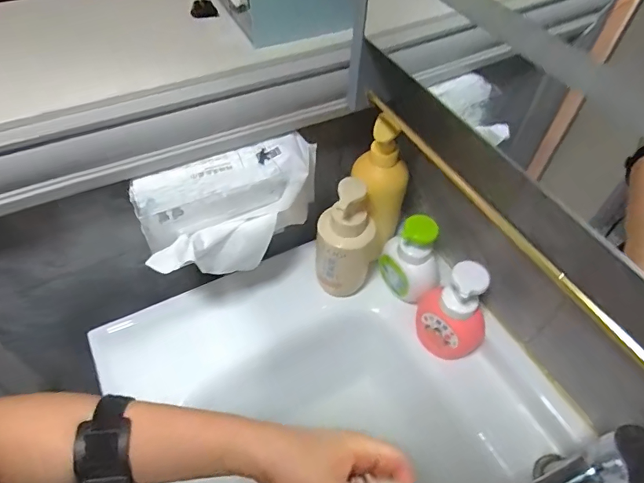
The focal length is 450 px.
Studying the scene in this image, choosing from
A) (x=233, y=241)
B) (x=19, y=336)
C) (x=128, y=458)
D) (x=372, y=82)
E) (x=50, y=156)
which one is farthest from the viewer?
(x=19, y=336)

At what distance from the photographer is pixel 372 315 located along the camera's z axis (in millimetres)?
661

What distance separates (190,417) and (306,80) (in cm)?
39.0

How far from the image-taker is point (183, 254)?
49.4 centimetres

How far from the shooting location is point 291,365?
66.1 centimetres

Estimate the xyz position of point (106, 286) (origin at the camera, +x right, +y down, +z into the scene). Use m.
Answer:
(-0.315, 0.066, 0.653)

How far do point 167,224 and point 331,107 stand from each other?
9.88 inches

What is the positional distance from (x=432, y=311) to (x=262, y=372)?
261mm

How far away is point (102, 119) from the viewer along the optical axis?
456 mm

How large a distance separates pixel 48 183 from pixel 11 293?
0.223m

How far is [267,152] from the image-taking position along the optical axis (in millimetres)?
554

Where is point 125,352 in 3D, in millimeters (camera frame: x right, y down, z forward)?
(-267, 152, 609)

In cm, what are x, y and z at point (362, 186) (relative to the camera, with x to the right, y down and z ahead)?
(4.9, -6.7, 54.2)

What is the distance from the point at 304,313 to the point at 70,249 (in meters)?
0.328

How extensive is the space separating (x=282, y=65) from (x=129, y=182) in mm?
221

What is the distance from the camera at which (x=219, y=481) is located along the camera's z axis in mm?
552

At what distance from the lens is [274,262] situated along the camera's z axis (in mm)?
707

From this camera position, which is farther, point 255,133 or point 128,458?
point 255,133

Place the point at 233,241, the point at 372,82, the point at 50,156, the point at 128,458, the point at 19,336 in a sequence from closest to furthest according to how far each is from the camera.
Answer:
the point at 128,458 → the point at 50,156 → the point at 372,82 → the point at 233,241 → the point at 19,336

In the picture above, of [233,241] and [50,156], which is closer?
[50,156]

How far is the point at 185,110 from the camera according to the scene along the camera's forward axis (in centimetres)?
48.9

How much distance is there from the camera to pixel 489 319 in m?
0.608

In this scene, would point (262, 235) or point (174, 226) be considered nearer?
point (174, 226)
